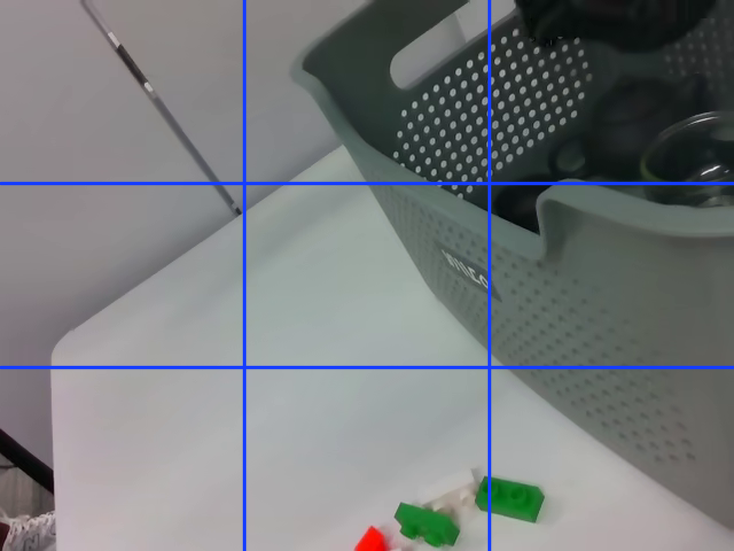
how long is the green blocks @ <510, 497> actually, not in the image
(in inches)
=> Probably 1.3 inches.
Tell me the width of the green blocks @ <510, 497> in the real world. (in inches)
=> Just about 0.7 inches.
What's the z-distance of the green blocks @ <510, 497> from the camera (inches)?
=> It's roughly 13.9 inches from the lens.
